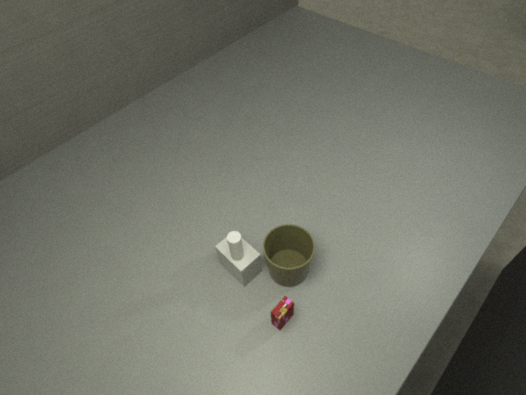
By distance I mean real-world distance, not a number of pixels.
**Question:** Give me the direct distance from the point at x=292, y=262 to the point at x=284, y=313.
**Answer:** approximately 5.3 inches

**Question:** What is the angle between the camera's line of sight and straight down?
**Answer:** approximately 38 deg

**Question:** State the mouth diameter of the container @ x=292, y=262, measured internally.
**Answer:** approximately 3.6 inches

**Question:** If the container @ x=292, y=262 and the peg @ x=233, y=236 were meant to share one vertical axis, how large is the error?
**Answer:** approximately 3.8 inches

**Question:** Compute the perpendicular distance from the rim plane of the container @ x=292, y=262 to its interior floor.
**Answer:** approximately 3.2 inches

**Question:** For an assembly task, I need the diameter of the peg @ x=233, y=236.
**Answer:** approximately 1.0 inches

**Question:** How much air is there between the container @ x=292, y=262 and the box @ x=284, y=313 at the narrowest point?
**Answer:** approximately 1.5 inches

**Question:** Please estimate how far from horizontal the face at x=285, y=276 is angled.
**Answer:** approximately 85 deg

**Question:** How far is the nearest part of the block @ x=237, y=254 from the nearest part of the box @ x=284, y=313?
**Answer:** approximately 3.4 inches

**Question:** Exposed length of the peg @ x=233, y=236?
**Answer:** approximately 2.5 inches

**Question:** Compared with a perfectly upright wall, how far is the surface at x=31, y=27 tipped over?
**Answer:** approximately 0 deg

